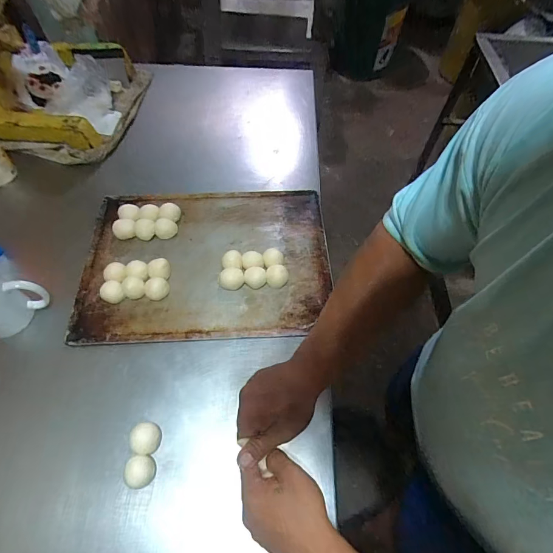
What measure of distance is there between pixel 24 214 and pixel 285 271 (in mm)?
700

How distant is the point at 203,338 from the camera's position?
1.908 feet

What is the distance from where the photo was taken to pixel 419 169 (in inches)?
70.87

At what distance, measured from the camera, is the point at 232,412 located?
21.07 inches

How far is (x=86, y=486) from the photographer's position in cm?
48.0

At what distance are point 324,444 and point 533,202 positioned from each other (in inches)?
15.83

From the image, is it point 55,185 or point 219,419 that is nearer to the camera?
point 219,419

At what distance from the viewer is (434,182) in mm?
364

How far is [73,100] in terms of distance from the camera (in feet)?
2.669

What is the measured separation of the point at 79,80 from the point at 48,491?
79.4cm

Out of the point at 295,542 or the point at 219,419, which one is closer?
the point at 295,542

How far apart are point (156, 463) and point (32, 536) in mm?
167

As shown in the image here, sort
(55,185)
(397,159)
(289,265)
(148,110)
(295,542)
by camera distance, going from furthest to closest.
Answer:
(397,159) → (148,110) → (55,185) → (289,265) → (295,542)

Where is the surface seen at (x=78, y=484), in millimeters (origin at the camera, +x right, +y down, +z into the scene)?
(-273, 286, 482)

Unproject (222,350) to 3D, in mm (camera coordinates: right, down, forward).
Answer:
(-89, 121, 576)

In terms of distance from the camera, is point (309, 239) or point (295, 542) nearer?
point (295, 542)

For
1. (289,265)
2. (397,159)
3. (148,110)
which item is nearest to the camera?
(289,265)

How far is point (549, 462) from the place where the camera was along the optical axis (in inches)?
8.86

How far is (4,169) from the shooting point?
72.9 centimetres

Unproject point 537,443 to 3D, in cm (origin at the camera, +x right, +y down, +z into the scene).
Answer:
(17.6, 11.3, 23.7)

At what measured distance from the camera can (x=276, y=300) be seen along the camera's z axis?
2.044 feet

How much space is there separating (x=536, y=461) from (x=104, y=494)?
50.2 centimetres

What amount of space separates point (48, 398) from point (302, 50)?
2.042 meters
